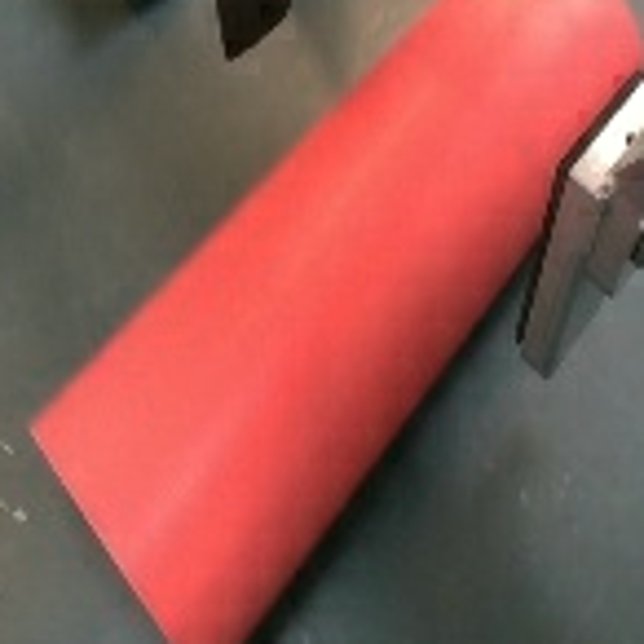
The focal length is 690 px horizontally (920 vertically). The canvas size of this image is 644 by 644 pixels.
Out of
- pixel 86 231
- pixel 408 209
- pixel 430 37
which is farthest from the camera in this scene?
pixel 86 231

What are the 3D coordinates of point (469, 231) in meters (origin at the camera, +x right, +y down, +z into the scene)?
(0.031, -0.014, 0.144)

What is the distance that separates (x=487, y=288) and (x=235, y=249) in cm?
5.5

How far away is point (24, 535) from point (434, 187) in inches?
4.22

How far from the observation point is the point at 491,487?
154mm

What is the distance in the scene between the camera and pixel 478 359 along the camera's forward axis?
0.17 metres

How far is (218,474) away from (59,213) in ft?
0.32

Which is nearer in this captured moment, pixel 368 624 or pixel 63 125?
pixel 368 624

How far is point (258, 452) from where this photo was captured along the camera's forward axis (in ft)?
0.41

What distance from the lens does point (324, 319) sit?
0.433 ft

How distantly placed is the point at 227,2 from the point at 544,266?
0.281ft

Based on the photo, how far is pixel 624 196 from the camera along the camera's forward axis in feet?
0.36

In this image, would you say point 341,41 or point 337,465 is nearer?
point 337,465

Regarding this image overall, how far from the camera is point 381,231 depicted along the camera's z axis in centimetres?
13.9

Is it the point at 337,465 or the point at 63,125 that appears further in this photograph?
the point at 63,125

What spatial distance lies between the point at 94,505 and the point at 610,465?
110mm

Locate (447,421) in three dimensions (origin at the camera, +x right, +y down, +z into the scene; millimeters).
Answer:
(30, 17, 161)

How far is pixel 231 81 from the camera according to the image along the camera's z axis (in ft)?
0.68

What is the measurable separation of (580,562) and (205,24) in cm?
16.0

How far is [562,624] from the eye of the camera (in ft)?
0.47

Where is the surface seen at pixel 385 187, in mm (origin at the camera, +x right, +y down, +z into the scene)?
(13, -21, 142)

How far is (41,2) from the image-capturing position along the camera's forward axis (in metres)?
0.23

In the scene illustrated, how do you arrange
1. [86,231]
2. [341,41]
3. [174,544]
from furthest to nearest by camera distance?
[341,41], [86,231], [174,544]
